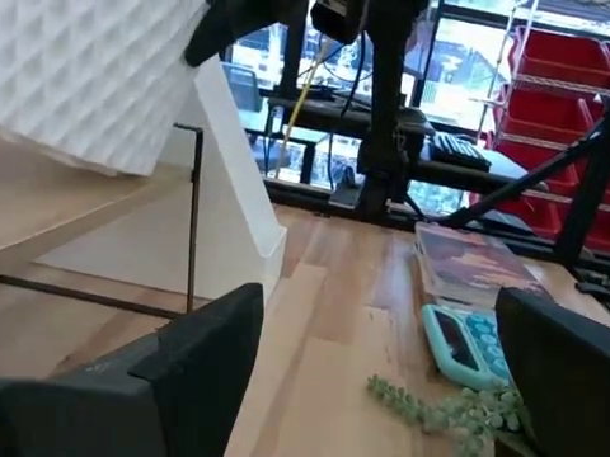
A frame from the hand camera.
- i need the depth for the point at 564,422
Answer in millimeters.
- about 72 millimeters
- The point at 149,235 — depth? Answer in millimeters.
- about 396 millimeters
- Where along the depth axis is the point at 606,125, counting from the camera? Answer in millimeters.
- about 655 millimeters
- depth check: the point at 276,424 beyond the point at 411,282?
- no
